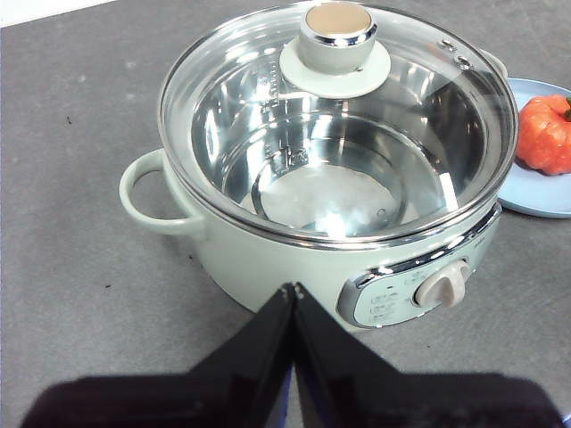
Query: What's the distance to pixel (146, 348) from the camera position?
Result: roughly 32.4 cm
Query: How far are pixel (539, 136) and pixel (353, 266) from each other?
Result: roughly 27.8 cm
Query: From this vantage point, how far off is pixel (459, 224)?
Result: roughly 22.7 cm
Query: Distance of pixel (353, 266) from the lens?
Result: roughly 22.4 cm
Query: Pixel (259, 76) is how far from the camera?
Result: roughly 33.4 cm
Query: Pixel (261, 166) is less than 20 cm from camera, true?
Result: no
